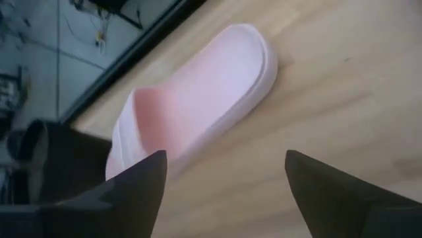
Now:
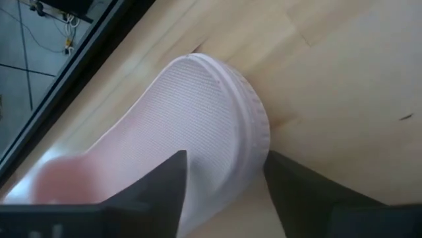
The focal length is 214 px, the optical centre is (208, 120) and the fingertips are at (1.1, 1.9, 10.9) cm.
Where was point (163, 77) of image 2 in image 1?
[220, 36]
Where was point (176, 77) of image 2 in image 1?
[229, 35]
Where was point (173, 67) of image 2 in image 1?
[228, 30]
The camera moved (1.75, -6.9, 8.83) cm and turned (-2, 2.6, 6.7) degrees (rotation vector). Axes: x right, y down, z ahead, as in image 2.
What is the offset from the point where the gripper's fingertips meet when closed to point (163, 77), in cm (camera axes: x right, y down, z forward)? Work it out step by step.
Match in image 1: (220, 36)
Lens distortion: small
With the camera's turn undone = (220, 36) rotated by (2, -2.6, -6.7) degrees = (200, 27)
Shift in y = 27 - 77 = -50 px
Pixels from centre = 27 - 120 = -93 px
Depth = (focal length × move down - pixels from centre × move ahead) / shift = (214 × (-6.9) - (-93) × 8.83) / (-50) = (-1476.6 - (-821.19)) / (-50) = -655.41 / (-50) = 13.1 cm
Right of the camera = (x - centre x) × depth / focal length = (163 - 208) × 13.1 / 214 = -2.8 cm
Down from the camera = (y - centre y) × depth / focal length = (77 - 120) × 13.1 / 214 = -2.6 cm
Offset = (right, down, depth) - fingertips = (-2.8, -2.6, 13.1) - (1.1, 1.9, 10.9) = (-3.9, -4.5, 2.2) cm
Is that point where the fingertips would close? no
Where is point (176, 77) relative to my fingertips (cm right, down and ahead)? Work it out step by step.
Match in image 1: (229, 35)
Lens distortion: small
With the camera's turn undone = (229, 35) rotated by (2, -2.6, -6.7) degrees = (209, 25)
Shift in y = 25 - 77 = -52 px
Pixels from centre = 25 - 120 = -95 px
Depth = (focal length × move down - pixels from centre × move ahead) / shift = (214 × (-6.9) - (-95) × 8.83) / (-52) = (-1476.6 - (-838.85)) / (-52) = -637.75 / (-52) = 12.3 cm
Right of the camera = (x - centre x) × depth / focal length = (176 - 208) × 12.3 / 214 = -1.8 cm
Down from the camera = (y - centre y) × depth / focal length = (77 - 120) × 12.3 / 214 = -2.5 cm
Offset = (right, down, depth) - fingertips = (-1.8, -2.5, 12.3) - (1.1, 1.9, 10.9) = (-2.9, -4.4, 1.4) cm
Is that point where the fingertips would close? no
